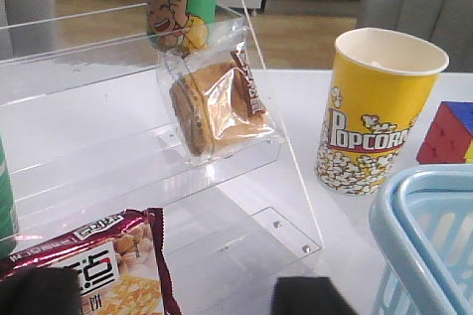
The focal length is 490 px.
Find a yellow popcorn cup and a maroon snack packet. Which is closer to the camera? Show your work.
Yellow popcorn cup: pixel (387, 70), depth ~ 49.8 cm
Maroon snack packet: pixel (113, 251), depth ~ 37.0 cm
Depths: 37.0 < 49.8
Answer: maroon snack packet
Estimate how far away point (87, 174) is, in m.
0.630
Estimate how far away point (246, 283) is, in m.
0.502
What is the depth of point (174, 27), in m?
0.448
